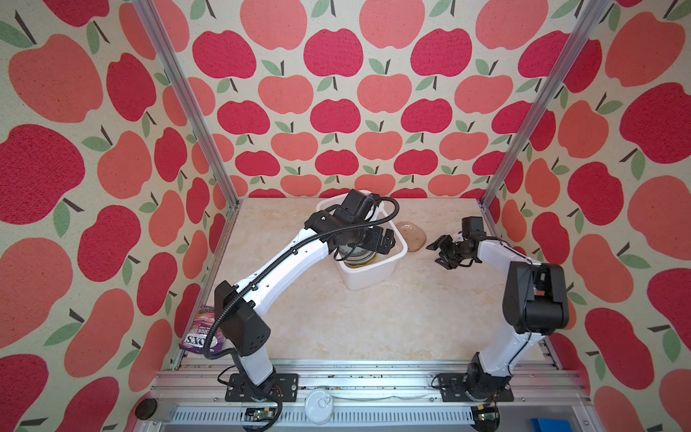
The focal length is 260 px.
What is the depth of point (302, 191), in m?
1.240
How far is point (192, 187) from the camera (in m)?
0.947
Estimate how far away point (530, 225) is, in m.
0.975
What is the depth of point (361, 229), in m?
0.642
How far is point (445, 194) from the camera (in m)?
1.261
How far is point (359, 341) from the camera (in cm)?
84.3
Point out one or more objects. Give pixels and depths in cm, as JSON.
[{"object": "white round cap", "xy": [319, 403], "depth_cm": 68.2}]
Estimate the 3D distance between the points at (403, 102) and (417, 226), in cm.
48.5
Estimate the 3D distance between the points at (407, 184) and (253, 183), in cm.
70.1
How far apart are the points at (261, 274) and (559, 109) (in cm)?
102.1
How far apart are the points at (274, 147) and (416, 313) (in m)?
0.828
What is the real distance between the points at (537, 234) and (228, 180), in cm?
125.4
